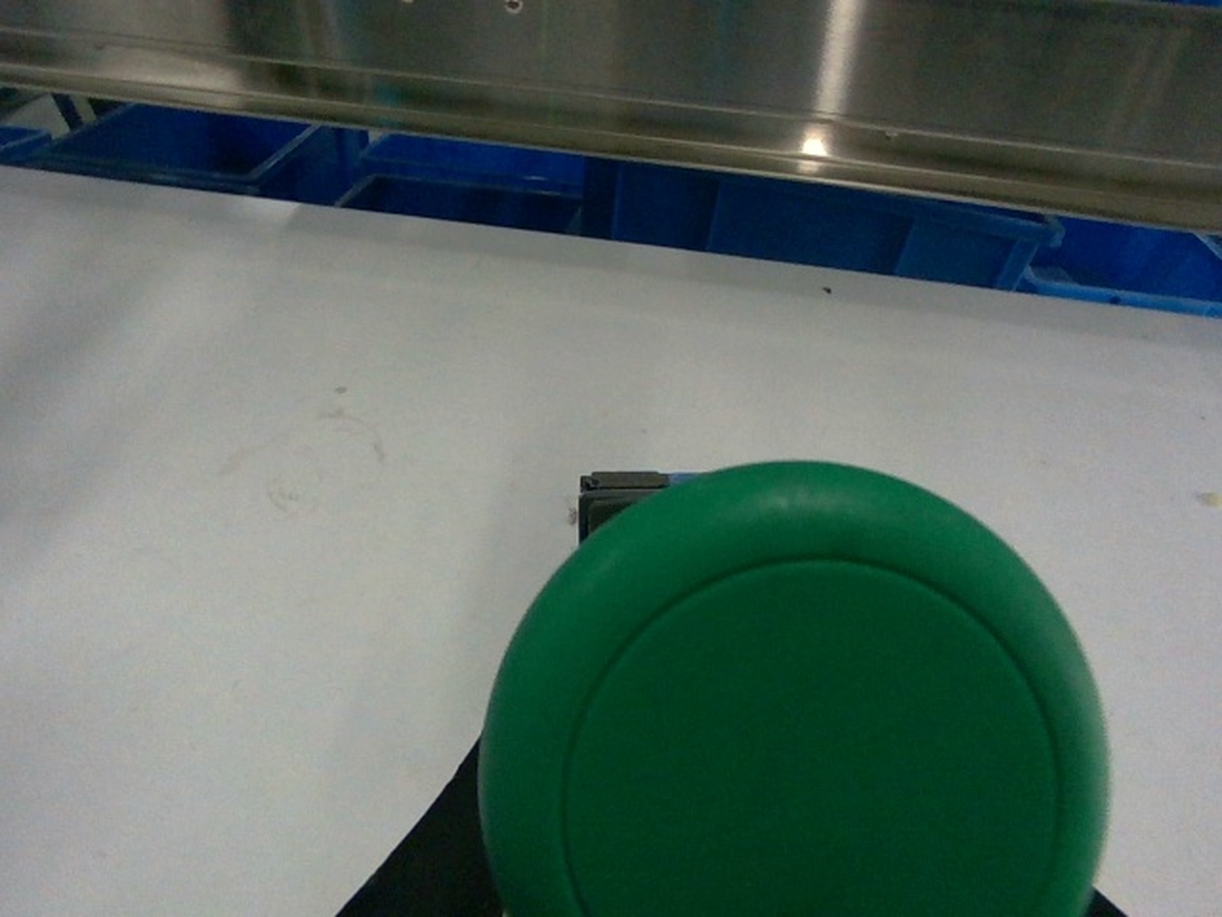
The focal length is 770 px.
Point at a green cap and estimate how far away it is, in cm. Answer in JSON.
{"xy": [795, 696], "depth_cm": 6.8}
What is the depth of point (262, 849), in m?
0.272
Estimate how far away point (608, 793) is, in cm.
6.8
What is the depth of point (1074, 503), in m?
0.400
